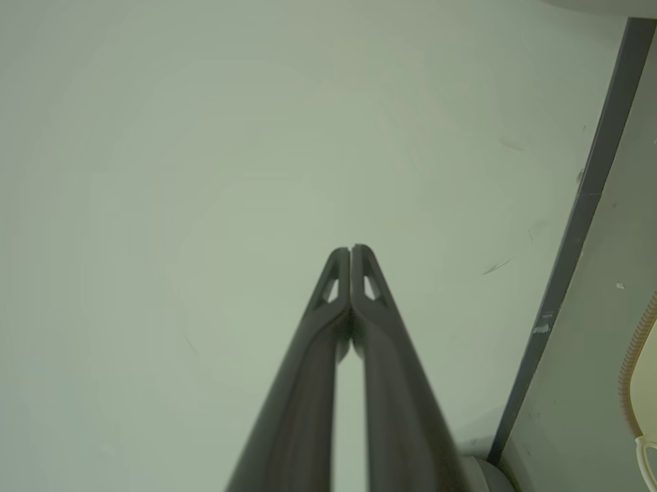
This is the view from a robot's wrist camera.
- sensor-to-point (181, 54) distance (centimeters): 42.4
- point (38, 96) camera range (centimeters): 42.3
- point (332, 195) depth (centimeters): 56.7
- point (189, 378) depth from viewpoint (centimeters): 71.5
- point (366, 221) distance from viewpoint (centimeters): 60.7
